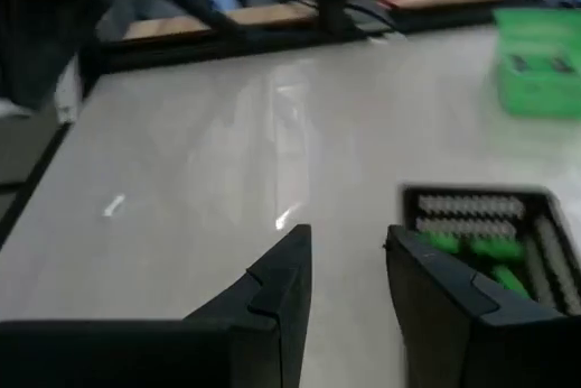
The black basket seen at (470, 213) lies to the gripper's right.
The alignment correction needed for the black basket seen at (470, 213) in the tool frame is 0.106m to the right and 0.067m down.
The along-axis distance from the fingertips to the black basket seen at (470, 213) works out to 0.164m.
